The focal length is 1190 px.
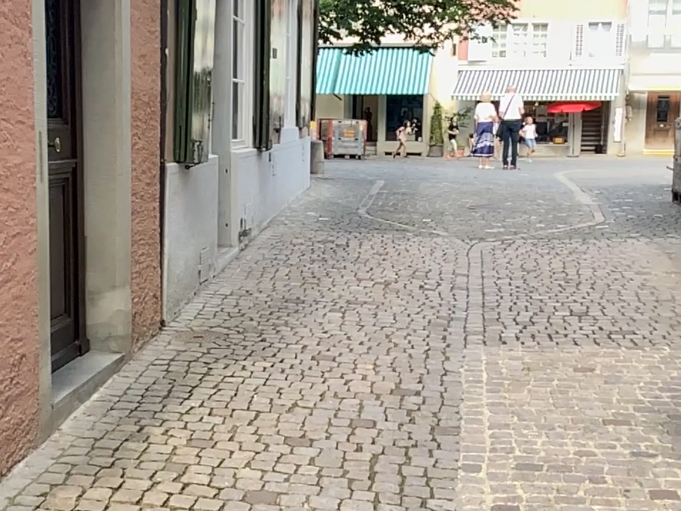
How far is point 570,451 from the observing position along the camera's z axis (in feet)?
14.4

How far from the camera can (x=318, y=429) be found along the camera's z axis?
4.58 m

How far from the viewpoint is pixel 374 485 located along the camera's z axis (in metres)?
4.02

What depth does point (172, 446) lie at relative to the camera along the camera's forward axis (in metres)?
4.31
